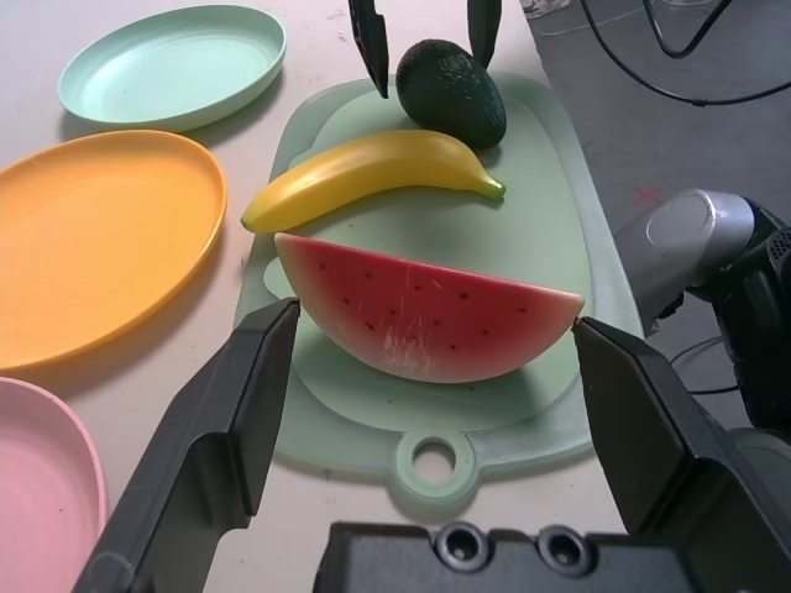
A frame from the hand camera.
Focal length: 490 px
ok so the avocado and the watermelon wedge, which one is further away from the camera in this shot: The avocado
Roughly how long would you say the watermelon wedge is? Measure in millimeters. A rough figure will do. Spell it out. One hundred five millimetres
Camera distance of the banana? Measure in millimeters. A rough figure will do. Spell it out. Two hundred seventy-nine millimetres
